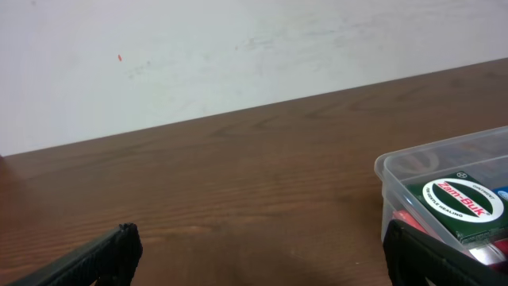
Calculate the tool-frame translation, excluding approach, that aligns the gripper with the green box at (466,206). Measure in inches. Move 6.9 inches right and 2.7 inches down.
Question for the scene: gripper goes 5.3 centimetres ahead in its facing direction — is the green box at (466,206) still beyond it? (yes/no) yes
